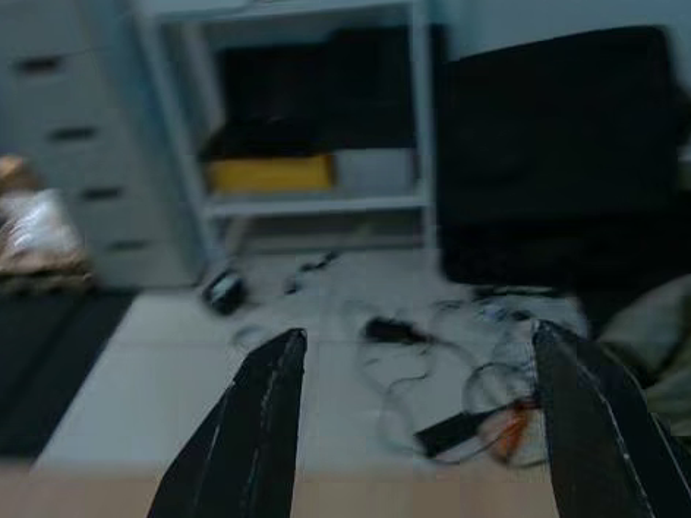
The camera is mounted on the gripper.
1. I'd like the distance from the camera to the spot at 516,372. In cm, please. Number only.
119.0
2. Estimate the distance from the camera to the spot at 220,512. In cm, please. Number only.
6.8
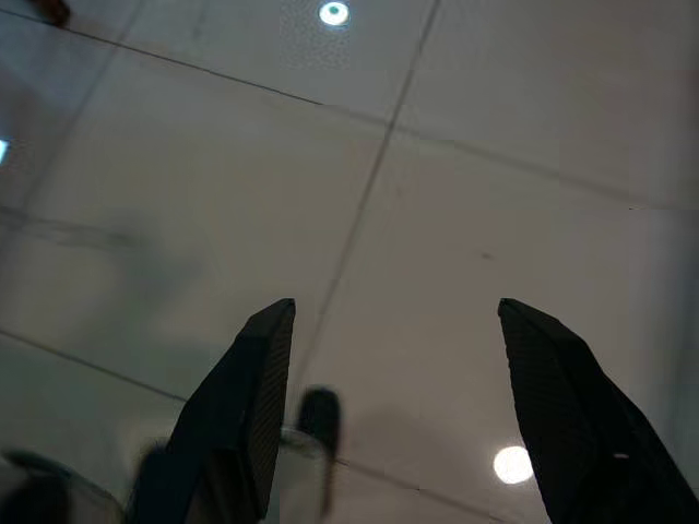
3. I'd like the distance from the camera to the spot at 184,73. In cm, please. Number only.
85.9
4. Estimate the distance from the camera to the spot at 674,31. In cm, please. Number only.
86.7
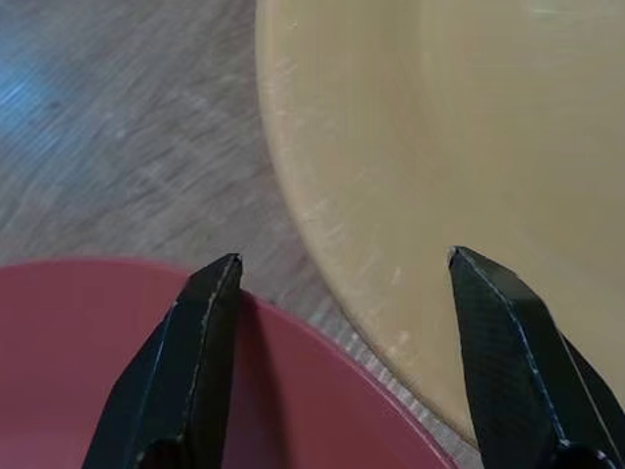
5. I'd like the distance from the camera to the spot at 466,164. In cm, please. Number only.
11.9
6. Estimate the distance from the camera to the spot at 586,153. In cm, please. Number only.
11.4
